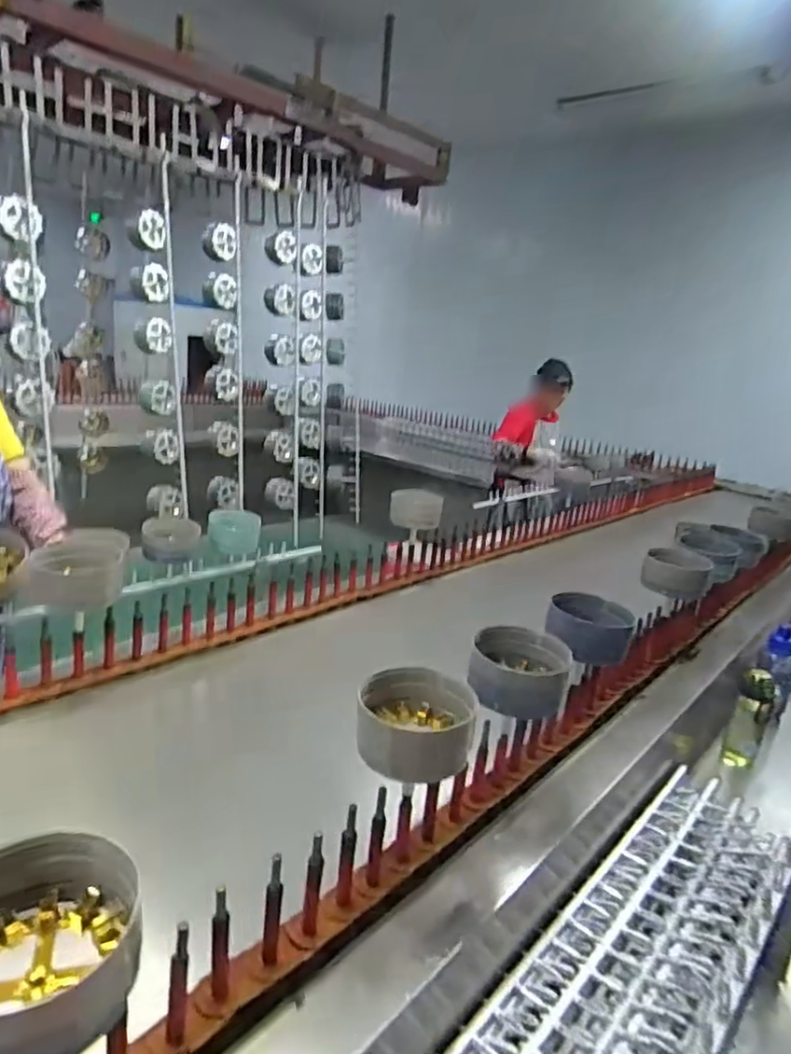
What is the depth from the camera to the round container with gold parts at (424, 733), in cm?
77.3
